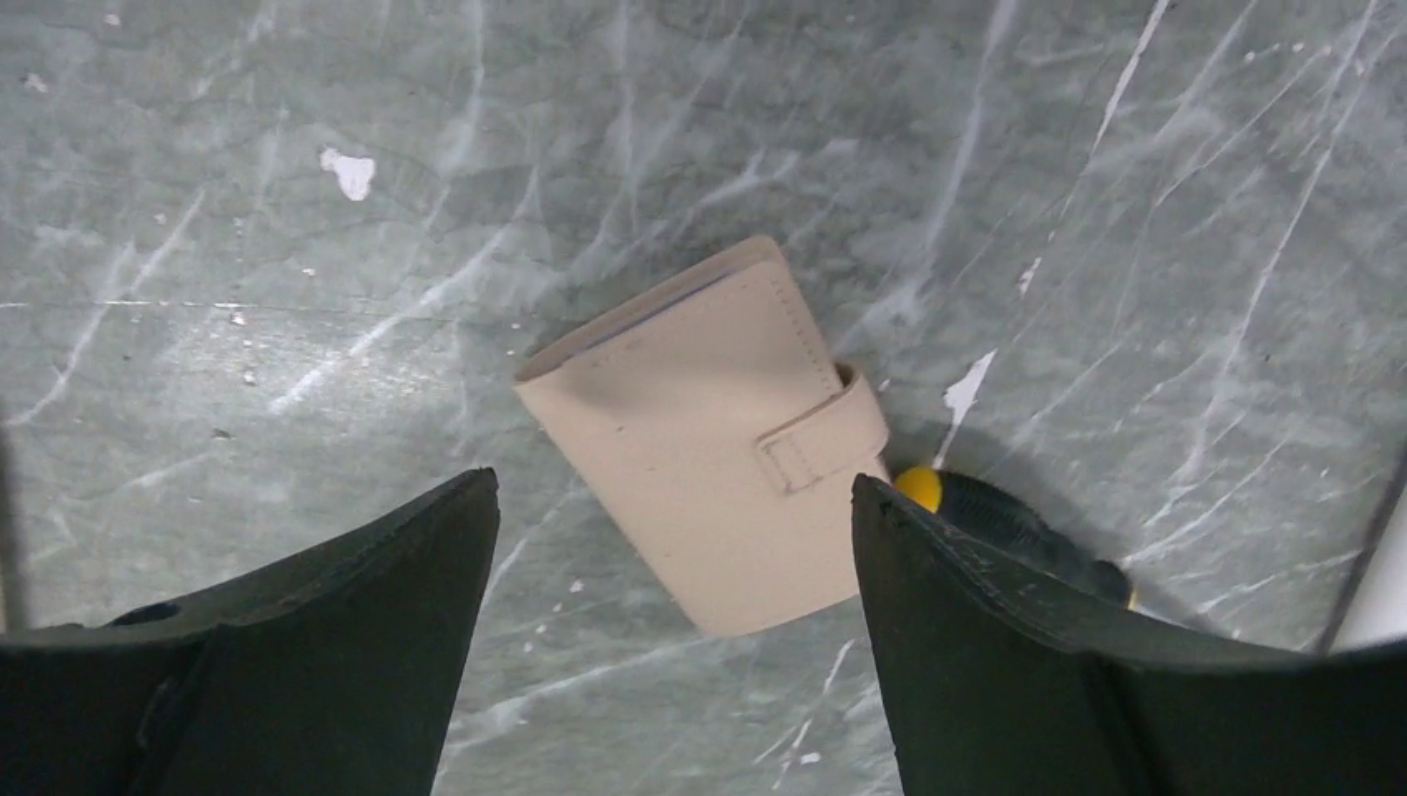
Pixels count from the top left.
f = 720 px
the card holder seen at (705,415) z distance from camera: 7.2in
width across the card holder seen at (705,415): 3.1in
